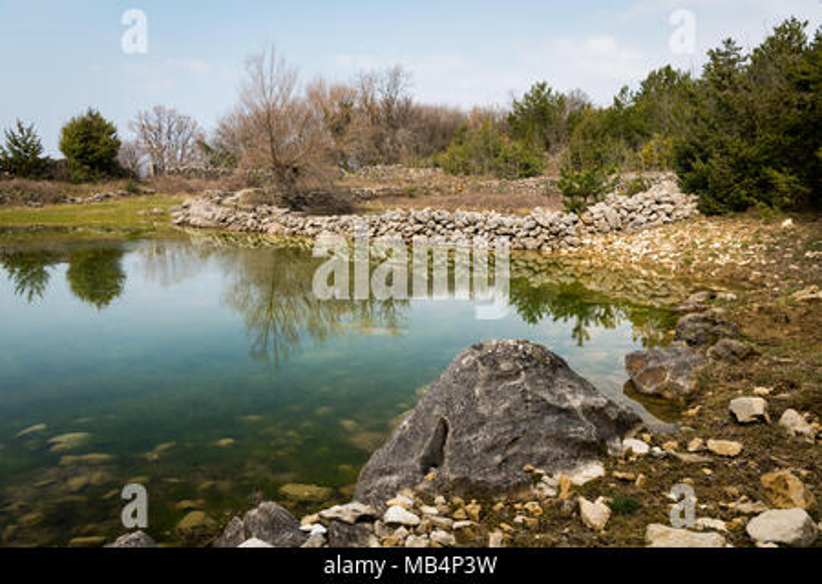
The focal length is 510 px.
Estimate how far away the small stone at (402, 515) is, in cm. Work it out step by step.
Edges: (383, 515), (420, 519)
True size ≈ 20.3 cm
Apparent size = sqrt((420 - 383)^2 + (519 - 515)^2) = 37 px
Depth = focal length * true size / apparent size = 510 * 20.3 / 37 = 279.8 cm
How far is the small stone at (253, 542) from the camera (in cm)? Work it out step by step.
Edges: (237, 546), (274, 546)
True size ≈ 18.9 cm
Apparent size = 274 - 237 = 37 px
Depth = focal length * true size / apparent size = 510 * 18.9 / 37 = 260.5 cm
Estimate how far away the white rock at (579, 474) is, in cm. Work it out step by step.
Edges: (560, 478), (602, 462)
True size ≈ 28.4 cm
Apparent size = sqrt((602 - 560)^2 + (478 - 462)^2) = 45 px
Depth = focal length * true size / apparent size = 510 * 28.4 / 45 = 321.9 cm
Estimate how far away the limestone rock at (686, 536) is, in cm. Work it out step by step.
Edges: (644, 537), (725, 538)
True size ≈ 38.7 cm
Apparent size = sqrt((725 - 644)^2 + (538 - 537)^2) = 81 px
Depth = focal length * true size / apparent size = 510 * 38.7 / 81 = 243.7 cm
